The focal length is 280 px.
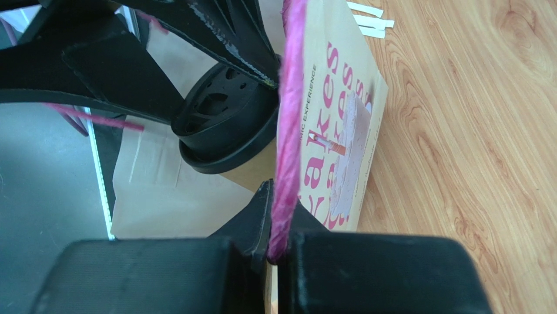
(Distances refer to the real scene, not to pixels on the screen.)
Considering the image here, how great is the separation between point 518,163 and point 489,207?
74 mm

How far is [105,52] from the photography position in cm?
15.6

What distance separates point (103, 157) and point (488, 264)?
2.039 feet

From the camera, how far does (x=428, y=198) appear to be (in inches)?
15.77

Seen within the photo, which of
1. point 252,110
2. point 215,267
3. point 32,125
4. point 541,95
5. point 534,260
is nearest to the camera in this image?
point 215,267

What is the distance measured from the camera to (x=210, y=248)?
3.4cm

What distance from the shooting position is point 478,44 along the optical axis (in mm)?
421

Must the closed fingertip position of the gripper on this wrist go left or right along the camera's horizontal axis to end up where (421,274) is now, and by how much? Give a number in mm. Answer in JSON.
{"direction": "right", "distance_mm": 17}

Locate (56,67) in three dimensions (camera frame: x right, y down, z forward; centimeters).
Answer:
(-10.5, -4.3, 13.4)

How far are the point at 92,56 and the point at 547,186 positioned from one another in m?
0.528

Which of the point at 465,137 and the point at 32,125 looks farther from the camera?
the point at 32,125

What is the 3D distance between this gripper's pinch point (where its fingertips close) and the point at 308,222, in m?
0.060

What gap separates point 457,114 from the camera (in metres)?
0.411

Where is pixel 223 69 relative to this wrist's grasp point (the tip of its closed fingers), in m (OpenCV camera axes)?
(-0.033, -0.074, 0.034)

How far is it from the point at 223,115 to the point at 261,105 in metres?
0.021

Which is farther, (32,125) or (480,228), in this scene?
(32,125)

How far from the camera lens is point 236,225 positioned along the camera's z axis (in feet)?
0.290

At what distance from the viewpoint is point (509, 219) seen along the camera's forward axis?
0.379 metres

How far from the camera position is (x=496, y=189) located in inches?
15.23

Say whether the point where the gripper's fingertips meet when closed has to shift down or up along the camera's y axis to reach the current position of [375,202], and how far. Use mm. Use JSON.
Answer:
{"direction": "down", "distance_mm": 51}

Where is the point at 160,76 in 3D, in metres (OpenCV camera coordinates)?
(-0.075, -0.052, 0.184)

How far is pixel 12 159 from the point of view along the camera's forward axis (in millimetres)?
530

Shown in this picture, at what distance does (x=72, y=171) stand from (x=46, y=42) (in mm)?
456

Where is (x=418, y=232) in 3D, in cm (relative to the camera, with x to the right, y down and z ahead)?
(20.4, 10.8, 39.6)

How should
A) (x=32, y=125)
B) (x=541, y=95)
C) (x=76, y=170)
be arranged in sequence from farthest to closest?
(x=32, y=125), (x=76, y=170), (x=541, y=95)

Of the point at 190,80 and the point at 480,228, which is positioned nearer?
the point at 480,228

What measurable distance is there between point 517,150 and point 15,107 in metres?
0.871
